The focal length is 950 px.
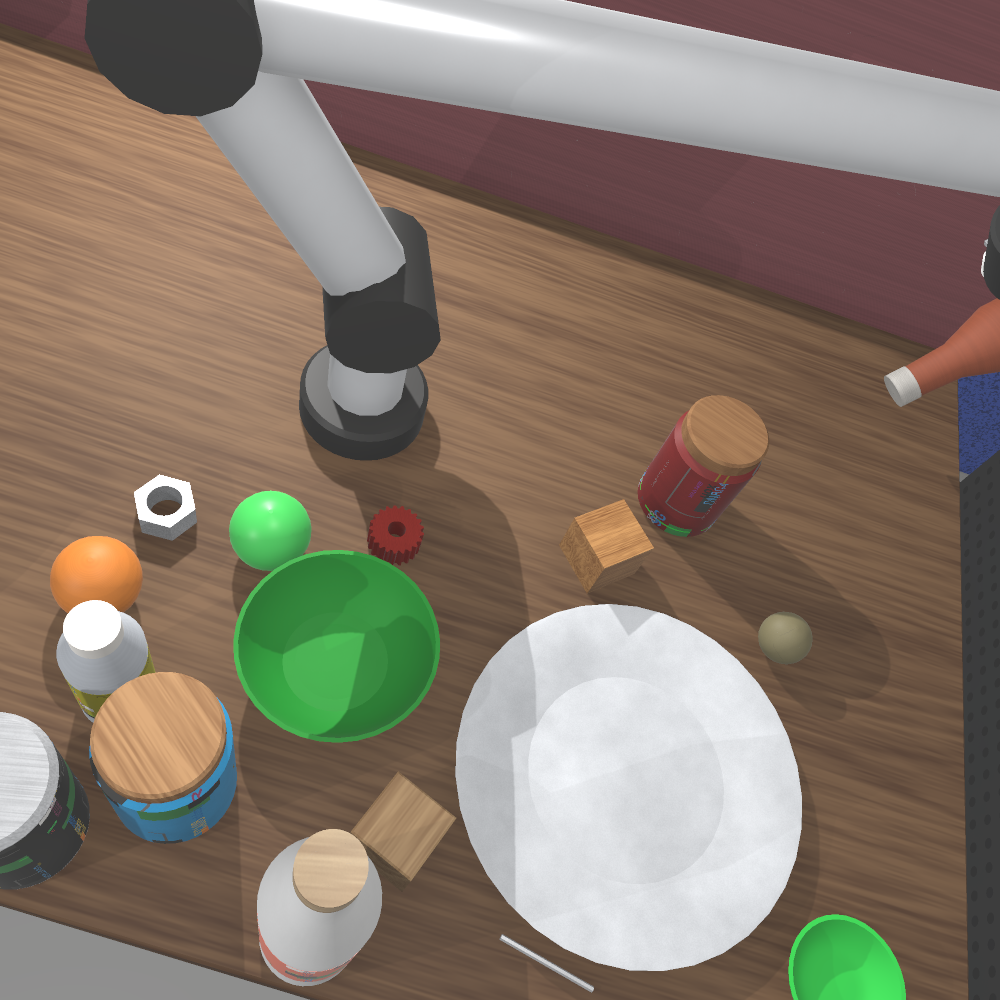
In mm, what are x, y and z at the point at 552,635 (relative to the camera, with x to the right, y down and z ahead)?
(38, 99, 695)

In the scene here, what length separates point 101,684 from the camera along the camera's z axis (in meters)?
0.55

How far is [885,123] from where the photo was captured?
0.54m

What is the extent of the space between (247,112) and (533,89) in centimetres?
14.6

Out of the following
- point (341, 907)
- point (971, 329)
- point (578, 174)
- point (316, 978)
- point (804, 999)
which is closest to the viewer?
point (341, 907)

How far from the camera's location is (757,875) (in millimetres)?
640

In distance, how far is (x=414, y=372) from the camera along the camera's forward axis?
0.76m

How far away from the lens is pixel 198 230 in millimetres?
834

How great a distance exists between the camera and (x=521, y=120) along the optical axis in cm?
85.7

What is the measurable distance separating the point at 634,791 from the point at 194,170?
2.161 ft

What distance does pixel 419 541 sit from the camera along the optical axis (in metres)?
0.70

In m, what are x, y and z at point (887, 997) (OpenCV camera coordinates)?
(0.251, 0.323, 0.618)

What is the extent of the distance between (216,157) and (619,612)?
1.836 ft

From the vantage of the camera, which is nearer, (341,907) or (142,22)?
(341,907)

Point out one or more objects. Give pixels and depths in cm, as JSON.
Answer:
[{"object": "cube", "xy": [605, 545], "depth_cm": 70.6}, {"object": "bottle", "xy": [317, 907], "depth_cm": 38.0}]

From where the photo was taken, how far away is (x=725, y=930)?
61.6cm

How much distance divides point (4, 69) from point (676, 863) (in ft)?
2.94

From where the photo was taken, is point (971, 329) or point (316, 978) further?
point (971, 329)
